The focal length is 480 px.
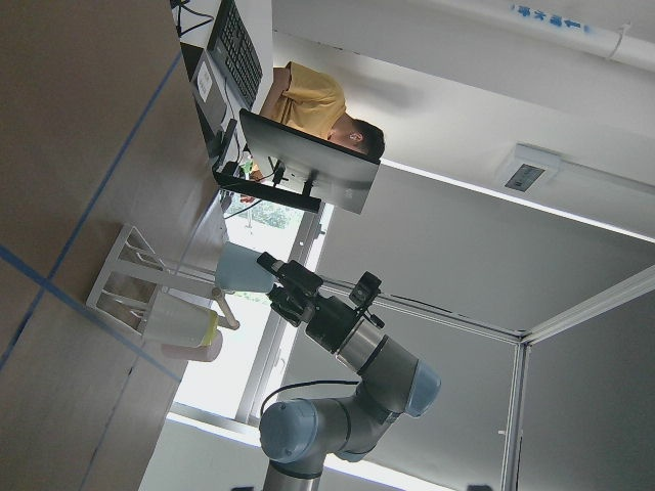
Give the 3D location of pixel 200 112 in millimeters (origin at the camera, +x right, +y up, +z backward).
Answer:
(-263, 281, -979)

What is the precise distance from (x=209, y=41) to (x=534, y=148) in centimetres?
198.0

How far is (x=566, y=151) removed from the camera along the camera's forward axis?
2.46 meters

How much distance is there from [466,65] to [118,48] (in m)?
1.98

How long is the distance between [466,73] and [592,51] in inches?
24.77

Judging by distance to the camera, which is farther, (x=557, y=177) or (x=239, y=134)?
(x=557, y=177)

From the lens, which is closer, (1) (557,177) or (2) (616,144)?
(2) (616,144)

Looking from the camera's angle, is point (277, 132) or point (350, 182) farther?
point (350, 182)

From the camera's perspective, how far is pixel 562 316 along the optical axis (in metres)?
1.19

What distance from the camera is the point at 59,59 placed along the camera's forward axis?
1.556 feet

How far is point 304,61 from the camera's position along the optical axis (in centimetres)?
239.2

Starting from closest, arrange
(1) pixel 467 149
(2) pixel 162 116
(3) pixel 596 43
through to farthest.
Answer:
1. (2) pixel 162 116
2. (3) pixel 596 43
3. (1) pixel 467 149

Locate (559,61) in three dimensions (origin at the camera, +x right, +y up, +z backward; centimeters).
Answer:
(110.0, 88.8, -225.8)

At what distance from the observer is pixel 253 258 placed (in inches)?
27.95

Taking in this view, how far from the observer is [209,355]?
2.625 ft

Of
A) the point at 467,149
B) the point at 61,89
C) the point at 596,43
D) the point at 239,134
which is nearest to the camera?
the point at 61,89

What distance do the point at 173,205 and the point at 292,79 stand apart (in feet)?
4.72

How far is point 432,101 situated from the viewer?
2391 millimetres

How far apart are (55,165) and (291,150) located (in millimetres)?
614

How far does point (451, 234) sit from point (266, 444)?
8.069 ft

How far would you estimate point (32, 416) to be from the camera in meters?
0.61

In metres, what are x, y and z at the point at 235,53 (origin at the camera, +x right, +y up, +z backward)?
(-0.235, 0.497, -1.213)

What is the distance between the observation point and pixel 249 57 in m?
1.32
